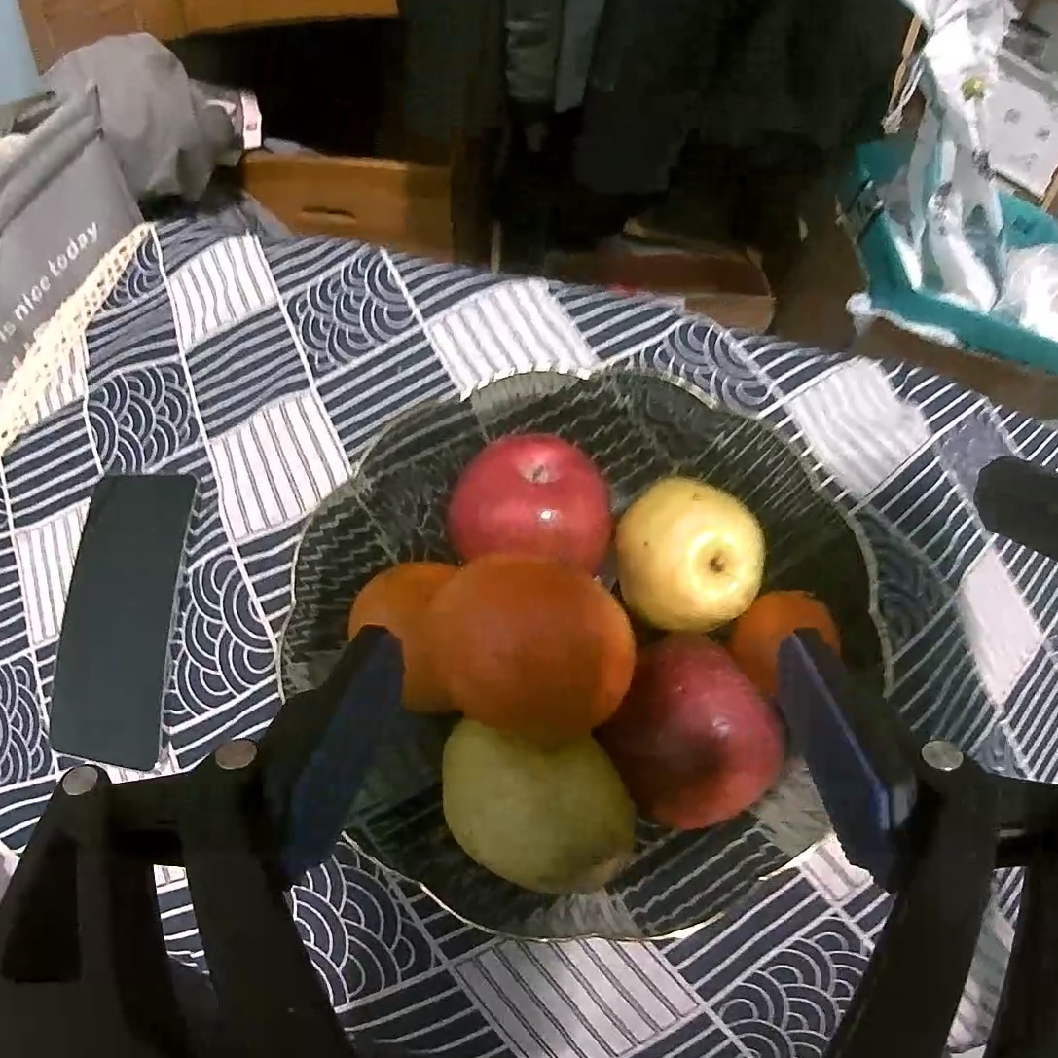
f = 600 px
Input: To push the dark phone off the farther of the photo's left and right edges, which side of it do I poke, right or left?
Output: left
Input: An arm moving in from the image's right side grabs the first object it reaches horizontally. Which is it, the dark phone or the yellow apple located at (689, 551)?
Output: the yellow apple
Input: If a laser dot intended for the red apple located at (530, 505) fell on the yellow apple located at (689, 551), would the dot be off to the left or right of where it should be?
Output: right
